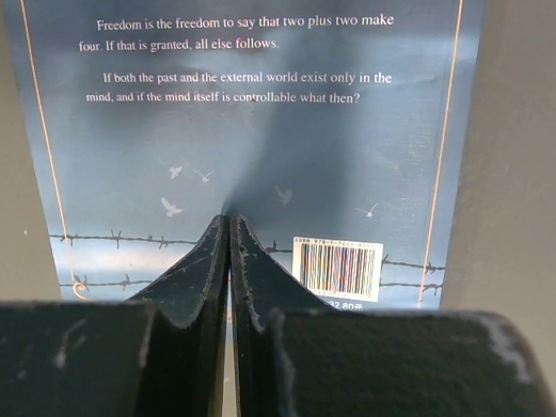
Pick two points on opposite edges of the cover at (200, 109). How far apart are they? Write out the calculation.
Real size ≈ 14.3 cm
Edge pixels: (24, 109), (467, 109)
Apparent size = 467 - 24 = 443 px
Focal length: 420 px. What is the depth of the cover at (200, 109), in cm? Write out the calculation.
Depth = focal length × real size / apparent size = 420 × 14.3 / 443 = 13.6 cm
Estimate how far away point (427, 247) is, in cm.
14.0
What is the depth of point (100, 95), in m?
0.139
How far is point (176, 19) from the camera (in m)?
0.128
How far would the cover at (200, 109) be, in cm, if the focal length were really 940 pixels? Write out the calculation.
Depth = focal length × real size / apparent size = 940 × 14.3 / 443 = 30.3 cm
